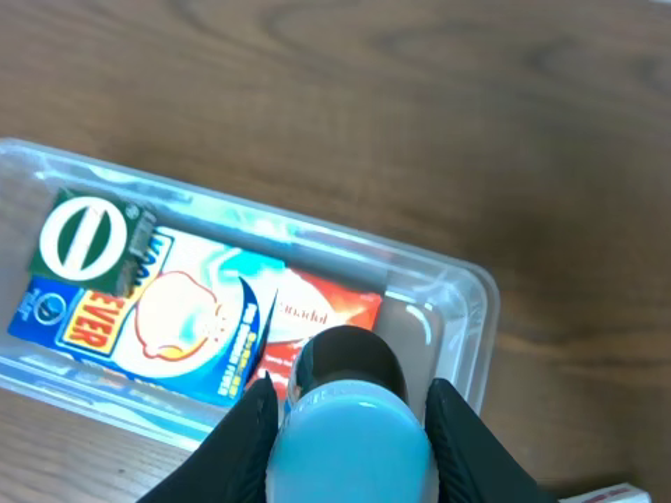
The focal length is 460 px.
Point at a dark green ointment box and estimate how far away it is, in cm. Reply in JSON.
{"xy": [92, 246], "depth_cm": 29.6}
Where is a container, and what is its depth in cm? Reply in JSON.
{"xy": [436, 320], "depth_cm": 33.9}
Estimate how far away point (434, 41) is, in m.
0.402
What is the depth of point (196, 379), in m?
0.301
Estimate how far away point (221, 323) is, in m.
0.310
